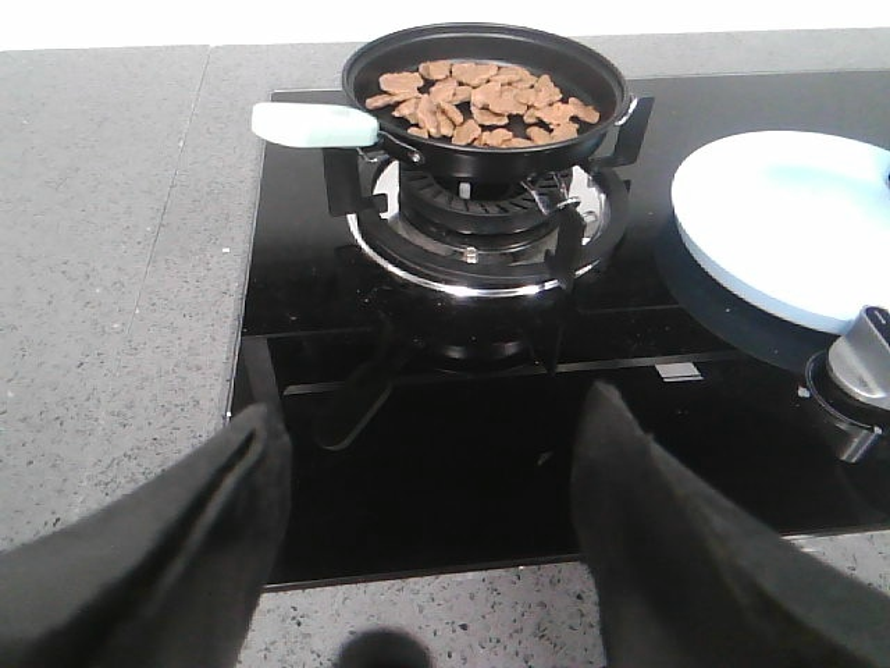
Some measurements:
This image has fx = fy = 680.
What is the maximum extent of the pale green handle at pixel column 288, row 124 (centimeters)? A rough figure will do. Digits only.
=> 6
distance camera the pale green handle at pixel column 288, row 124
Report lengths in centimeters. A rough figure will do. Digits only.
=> 29
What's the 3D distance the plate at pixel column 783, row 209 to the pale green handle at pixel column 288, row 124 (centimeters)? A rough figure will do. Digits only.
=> 34
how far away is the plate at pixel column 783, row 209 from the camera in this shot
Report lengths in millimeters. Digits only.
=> 456
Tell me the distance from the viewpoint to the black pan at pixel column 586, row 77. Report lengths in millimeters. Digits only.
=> 429
